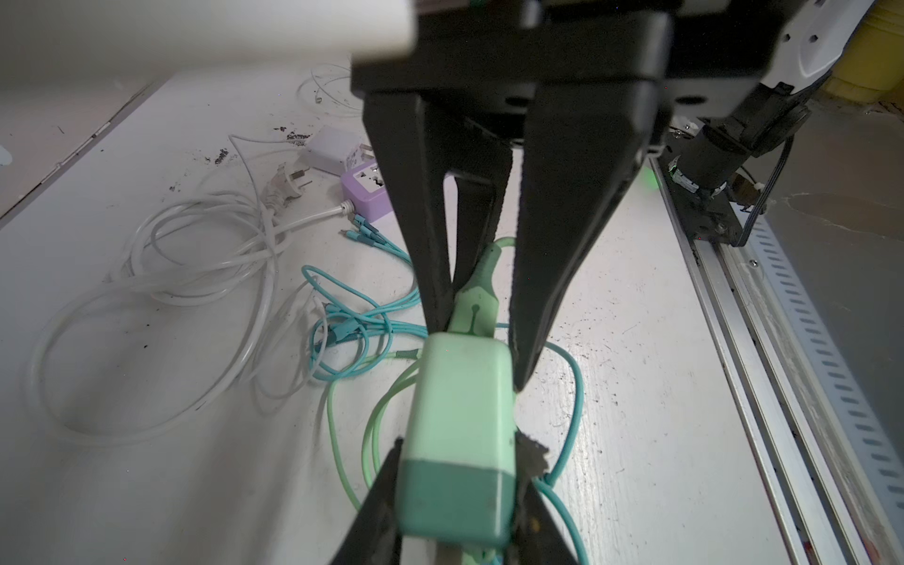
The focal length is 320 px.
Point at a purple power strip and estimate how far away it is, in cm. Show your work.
Location: (362, 181)
Opposite edges: (356, 167), (375, 219)
Size in pixels = √((375 − 356)² + (219 − 167)²) = 55 px
Physical size ≈ 5.8 cm
Distance = focal length × physical size / size in pixels = 320 × 5.8 / 55 = 33.7 cm
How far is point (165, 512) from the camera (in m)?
0.209
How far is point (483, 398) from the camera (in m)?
0.080
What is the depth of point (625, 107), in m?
0.053
